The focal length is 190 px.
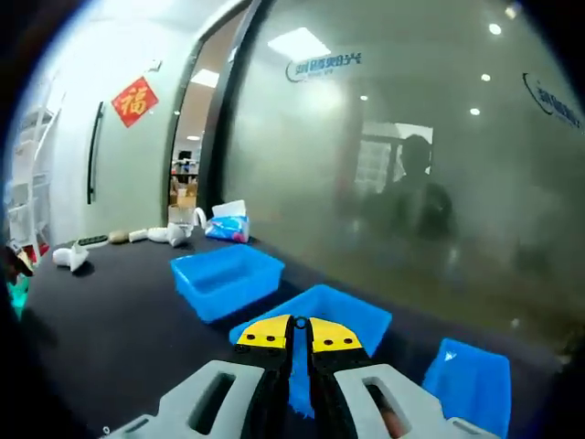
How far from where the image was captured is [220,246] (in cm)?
47.8

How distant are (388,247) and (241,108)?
66.4cm

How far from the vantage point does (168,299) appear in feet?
0.787

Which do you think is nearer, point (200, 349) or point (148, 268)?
point (200, 349)

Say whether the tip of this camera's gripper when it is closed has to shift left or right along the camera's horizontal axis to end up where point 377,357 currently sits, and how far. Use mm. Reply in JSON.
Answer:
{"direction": "right", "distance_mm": 90}

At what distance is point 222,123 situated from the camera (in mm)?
628

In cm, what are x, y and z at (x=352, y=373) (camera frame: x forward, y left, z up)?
(5.2, -1.8, -5.2)

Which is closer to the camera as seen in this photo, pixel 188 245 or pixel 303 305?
pixel 303 305

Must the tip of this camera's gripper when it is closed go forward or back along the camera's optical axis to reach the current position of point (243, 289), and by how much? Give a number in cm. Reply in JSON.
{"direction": "forward", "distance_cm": 13.1}

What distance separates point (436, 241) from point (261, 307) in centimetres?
32.5

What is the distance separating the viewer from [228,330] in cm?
21.9

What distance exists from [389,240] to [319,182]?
202 millimetres

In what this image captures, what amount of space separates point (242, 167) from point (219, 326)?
51.9cm

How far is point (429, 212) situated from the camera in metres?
0.295

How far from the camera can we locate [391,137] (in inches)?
12.56

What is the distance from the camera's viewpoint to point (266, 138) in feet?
1.729

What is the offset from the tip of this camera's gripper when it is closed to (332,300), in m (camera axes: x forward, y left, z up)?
(0.136, -0.033, -0.053)

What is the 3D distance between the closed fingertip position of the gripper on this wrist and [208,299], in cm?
15.6

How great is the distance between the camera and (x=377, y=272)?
0.373 meters

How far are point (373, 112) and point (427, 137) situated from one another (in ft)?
0.405

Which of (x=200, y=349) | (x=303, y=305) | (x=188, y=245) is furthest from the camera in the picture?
(x=188, y=245)

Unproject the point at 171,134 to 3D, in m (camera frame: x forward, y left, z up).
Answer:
(1.173, 1.049, 0.730)

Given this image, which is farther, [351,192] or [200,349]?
[351,192]

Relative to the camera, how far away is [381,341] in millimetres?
230

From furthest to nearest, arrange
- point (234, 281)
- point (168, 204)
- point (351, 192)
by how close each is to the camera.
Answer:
point (168, 204) > point (351, 192) > point (234, 281)

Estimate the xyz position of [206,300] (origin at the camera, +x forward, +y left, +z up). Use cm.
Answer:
(20.7, 11.9, -9.3)

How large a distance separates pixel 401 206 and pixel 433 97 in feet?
0.774
